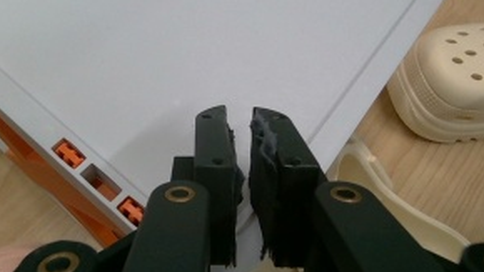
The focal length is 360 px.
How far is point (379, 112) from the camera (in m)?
0.339
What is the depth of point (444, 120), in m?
0.303
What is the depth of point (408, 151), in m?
0.322
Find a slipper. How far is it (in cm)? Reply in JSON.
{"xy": [473, 84], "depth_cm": 28.1}
